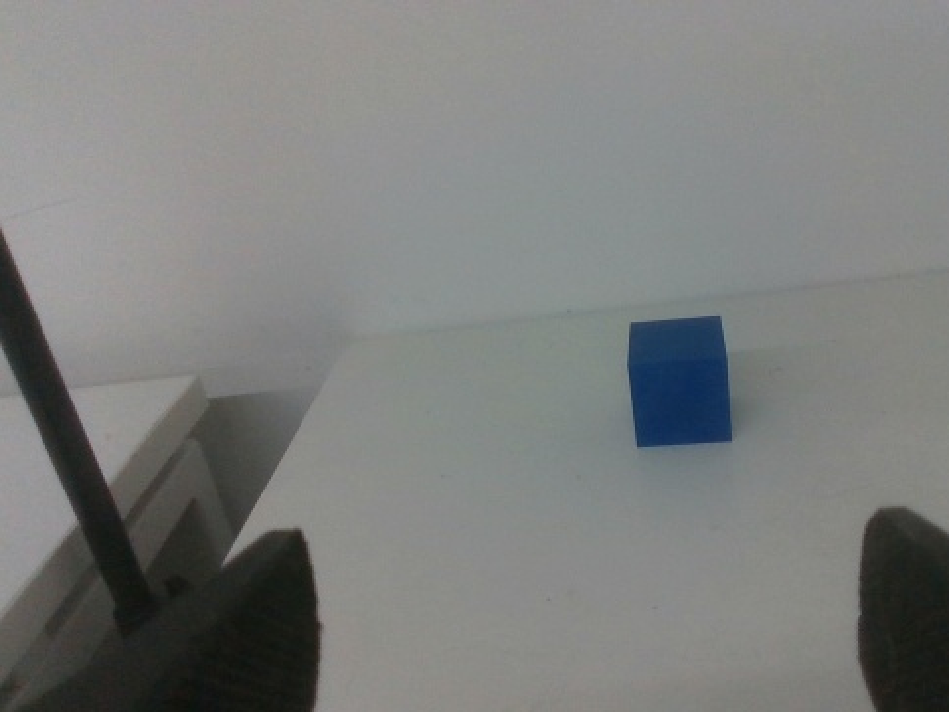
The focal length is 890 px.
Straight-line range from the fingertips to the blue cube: 34 centimeters.
